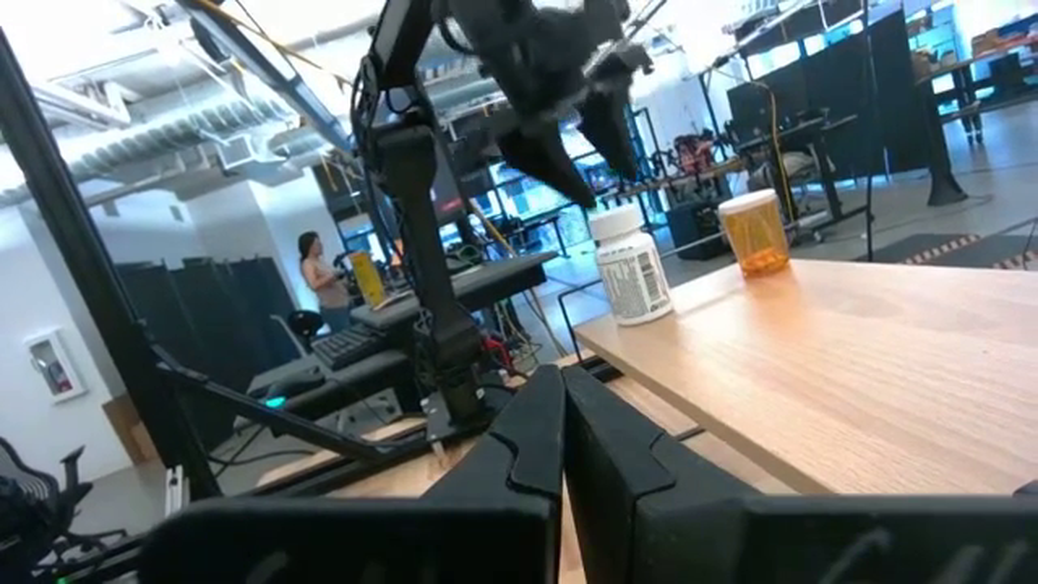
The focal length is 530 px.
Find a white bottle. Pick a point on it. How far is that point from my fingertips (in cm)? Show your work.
Where the fingertips would meet: at (565, 384), depth ≈ 10.9 cm
White bottle: at (625, 257), depth ≈ 41.9 cm
Forward = object depth - fingertip depth = 41.9 - 10.9 = 31.0 cm
Right of the fingertips ≈ 7.8 cm
Down from the fingertips ≈ -4.9 cm
Straight-line distance = √(forward² + right² + down²) = √(31.0² + 7.8² + (-4.9)²) = 32.3 cm
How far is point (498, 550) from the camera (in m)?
0.04
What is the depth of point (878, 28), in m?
3.61
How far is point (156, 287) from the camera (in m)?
3.77
